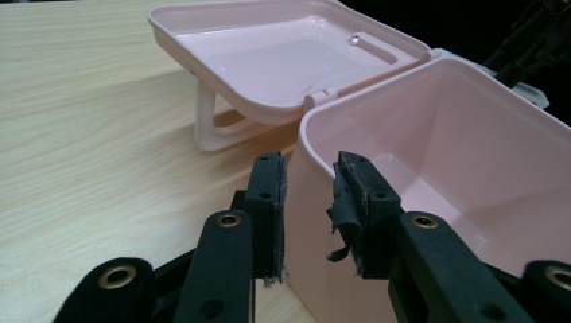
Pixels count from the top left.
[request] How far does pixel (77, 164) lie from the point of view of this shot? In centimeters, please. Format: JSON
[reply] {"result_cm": 23.8}
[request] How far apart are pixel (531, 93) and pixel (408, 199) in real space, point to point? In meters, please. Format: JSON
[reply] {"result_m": 0.232}
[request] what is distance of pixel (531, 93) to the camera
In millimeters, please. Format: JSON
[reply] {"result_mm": 369}
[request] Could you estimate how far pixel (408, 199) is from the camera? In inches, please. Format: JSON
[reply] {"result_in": 12.0}
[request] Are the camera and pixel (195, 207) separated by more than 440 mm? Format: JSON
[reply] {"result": false}
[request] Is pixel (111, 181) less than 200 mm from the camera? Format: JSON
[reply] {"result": false}
